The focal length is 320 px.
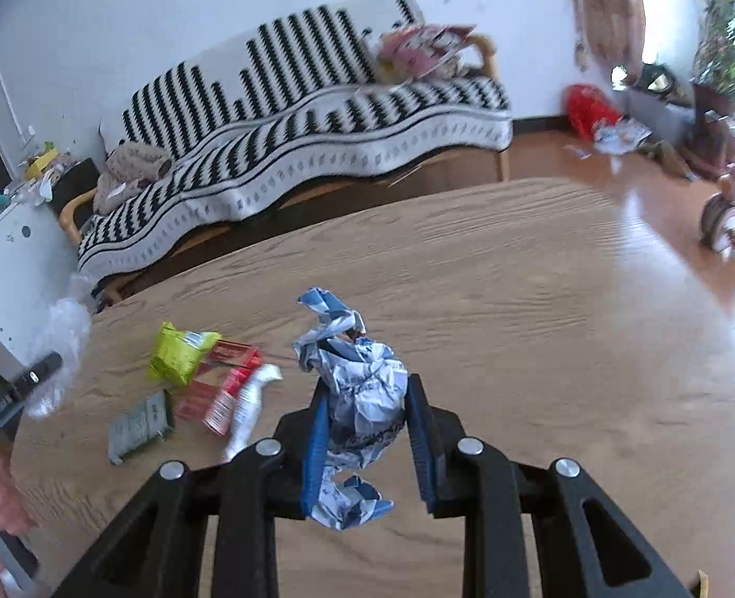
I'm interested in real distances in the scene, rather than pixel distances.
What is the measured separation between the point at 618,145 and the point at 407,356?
2.09 metres

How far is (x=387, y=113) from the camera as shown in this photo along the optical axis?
0.81 metres

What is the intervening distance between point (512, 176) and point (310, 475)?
1521mm

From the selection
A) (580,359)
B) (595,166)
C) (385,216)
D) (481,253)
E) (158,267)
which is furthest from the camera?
(595,166)

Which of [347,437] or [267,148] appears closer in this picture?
[347,437]

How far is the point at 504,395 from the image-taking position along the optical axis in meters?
0.22

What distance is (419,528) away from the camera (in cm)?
17.1

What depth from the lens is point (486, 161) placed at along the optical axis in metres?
1.03

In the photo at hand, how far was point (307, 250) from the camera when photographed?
1.372 ft

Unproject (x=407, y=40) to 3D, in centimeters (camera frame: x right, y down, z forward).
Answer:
(14.5, -95.4, 89.7)

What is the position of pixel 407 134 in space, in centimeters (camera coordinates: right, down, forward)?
(11.5, -47.1, 83.2)

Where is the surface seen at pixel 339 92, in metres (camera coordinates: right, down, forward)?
(-0.115, -0.838, 1.114)

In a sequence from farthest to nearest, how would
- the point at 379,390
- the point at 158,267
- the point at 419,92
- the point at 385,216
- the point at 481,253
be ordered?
the point at 158,267, the point at 419,92, the point at 385,216, the point at 481,253, the point at 379,390

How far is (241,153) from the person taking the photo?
0.85m

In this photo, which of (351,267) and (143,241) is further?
(143,241)

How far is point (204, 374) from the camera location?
278 mm

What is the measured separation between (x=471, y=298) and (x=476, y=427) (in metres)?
0.13

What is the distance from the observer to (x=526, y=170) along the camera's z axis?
1.31 m

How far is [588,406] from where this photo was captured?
194mm

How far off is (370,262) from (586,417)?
27.5 cm

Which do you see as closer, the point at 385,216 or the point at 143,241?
the point at 385,216

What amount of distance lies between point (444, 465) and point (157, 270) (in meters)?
1.20

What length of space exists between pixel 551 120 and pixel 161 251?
7.175 ft
